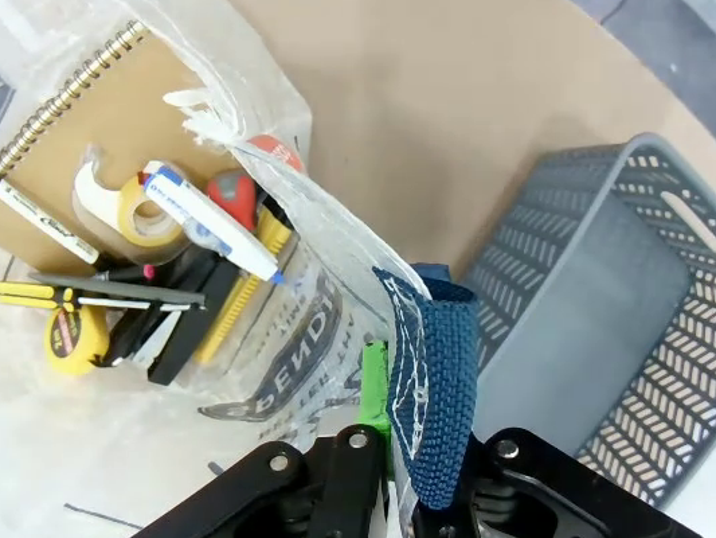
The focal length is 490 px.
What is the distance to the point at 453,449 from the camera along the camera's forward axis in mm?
92

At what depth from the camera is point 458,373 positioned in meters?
0.096

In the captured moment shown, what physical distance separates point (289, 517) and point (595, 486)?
0.209 ft

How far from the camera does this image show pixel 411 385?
104mm

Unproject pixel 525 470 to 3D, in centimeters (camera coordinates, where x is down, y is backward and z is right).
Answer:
(4.1, -9.2, 3.5)

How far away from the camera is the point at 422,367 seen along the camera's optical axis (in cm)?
10.1

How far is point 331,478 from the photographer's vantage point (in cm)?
9.4

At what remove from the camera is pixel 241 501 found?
0.087m

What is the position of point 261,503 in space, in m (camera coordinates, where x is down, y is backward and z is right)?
(0.047, -0.088, -0.019)

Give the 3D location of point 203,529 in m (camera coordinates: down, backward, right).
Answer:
(0.048, -0.079, -0.028)

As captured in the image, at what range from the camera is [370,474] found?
0.095 meters

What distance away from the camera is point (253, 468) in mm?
97

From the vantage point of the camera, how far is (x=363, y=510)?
0.084 metres
